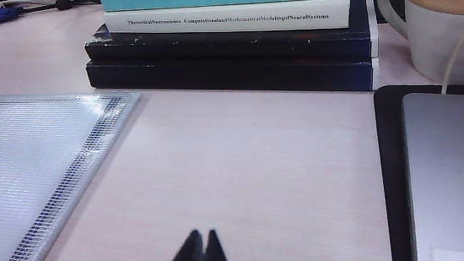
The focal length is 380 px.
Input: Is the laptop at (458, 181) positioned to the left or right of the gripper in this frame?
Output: right
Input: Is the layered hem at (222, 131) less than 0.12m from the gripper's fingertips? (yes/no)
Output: not visible
